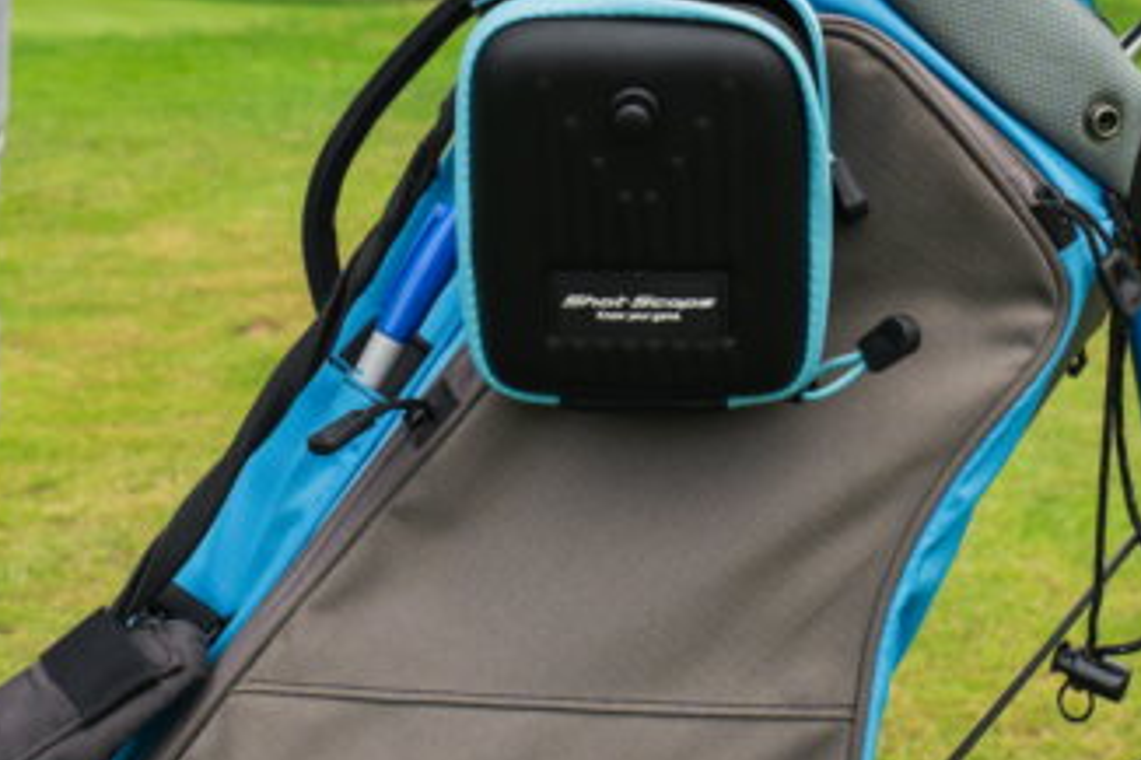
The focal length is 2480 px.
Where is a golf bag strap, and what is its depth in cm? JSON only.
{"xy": [327, 302], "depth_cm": 84.5}
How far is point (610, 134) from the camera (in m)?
0.735
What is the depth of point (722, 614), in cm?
78.1
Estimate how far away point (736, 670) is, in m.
0.780
